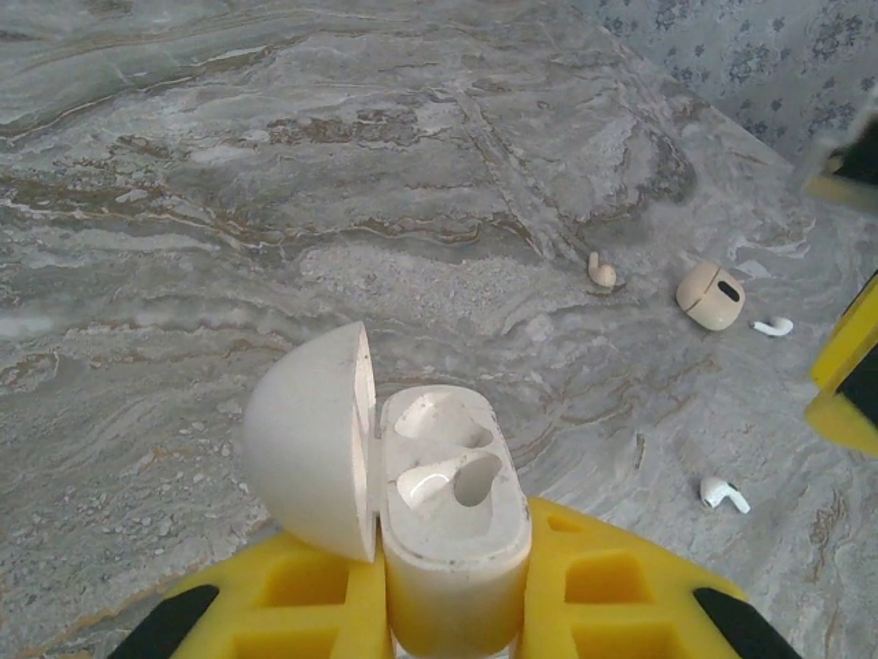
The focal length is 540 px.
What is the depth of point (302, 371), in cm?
7.2
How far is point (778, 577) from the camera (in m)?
0.290
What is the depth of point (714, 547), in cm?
28.8
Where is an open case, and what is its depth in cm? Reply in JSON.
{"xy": [453, 501], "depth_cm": 7.1}
